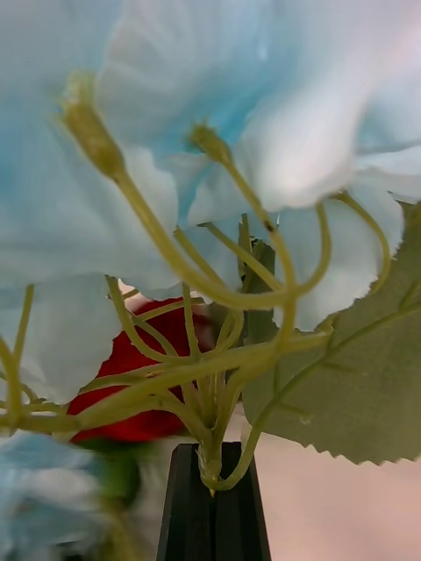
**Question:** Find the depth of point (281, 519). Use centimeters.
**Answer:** Around 16.8 cm

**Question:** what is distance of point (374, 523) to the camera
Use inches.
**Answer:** Around 6.0 in

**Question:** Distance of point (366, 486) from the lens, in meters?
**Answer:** Around 0.156 m

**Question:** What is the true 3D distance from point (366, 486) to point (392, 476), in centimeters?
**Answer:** Around 1.3 cm

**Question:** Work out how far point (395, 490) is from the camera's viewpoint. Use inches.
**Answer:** Around 6.0 in

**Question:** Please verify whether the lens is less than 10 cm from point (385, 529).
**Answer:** No

